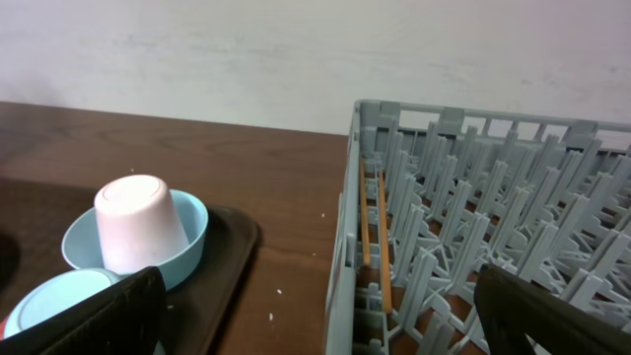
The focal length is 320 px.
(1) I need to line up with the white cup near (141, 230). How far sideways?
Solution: Left 5.4 inches.
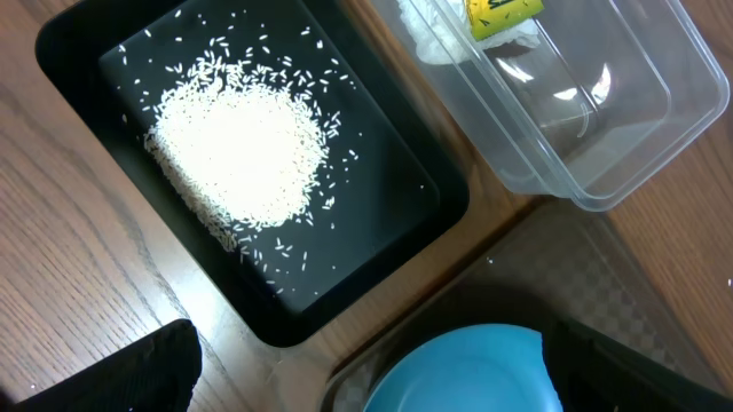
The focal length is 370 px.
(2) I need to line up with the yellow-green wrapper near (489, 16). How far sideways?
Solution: Right 3.5 inches.
